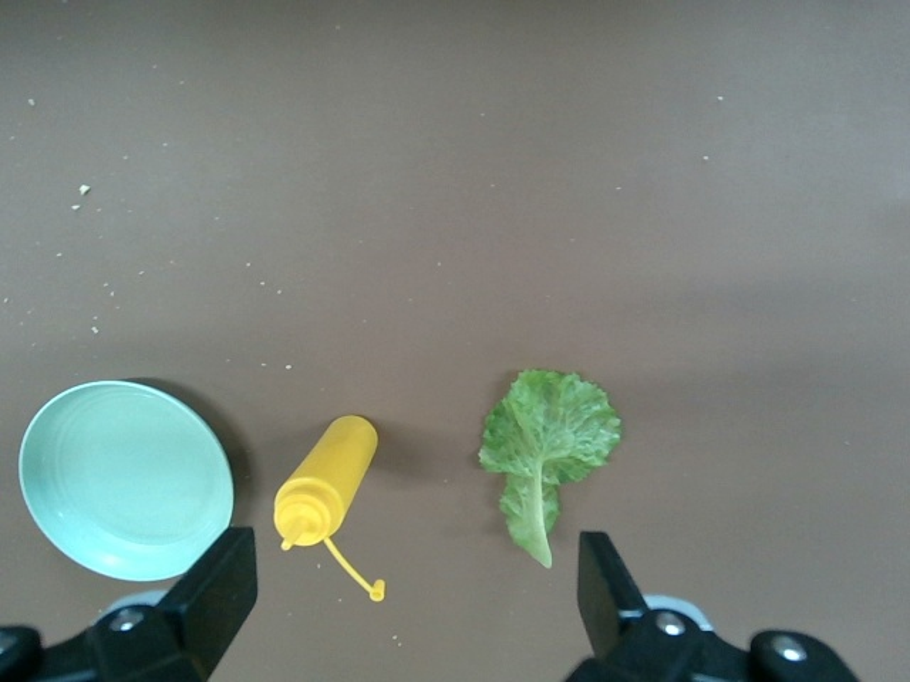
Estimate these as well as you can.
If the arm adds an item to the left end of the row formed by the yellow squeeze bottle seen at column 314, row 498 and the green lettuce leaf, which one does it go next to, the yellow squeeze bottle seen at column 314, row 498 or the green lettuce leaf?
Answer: The yellow squeeze bottle.
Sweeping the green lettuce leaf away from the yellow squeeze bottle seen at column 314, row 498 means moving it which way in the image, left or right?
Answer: Right.
